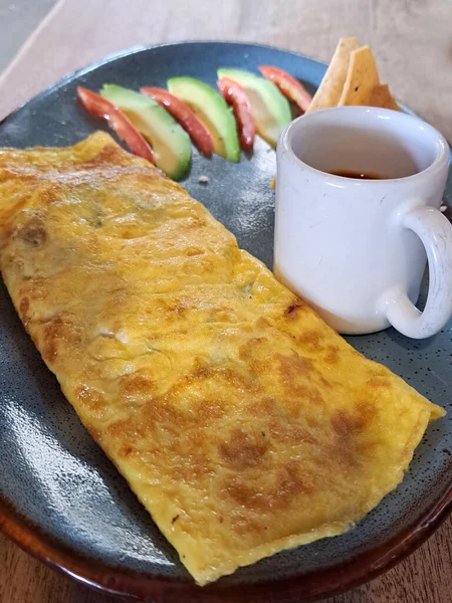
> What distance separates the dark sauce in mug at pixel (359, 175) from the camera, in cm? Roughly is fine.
Roughly 38 cm.
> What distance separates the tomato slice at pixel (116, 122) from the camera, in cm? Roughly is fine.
Roughly 47 cm.
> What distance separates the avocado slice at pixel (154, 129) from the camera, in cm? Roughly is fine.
Roughly 48 cm.
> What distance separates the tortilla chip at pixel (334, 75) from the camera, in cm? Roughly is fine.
Roughly 43 cm.
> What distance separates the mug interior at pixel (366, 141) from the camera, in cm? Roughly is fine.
Roughly 37 cm.
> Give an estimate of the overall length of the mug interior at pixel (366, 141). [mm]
Roughly 65 mm.
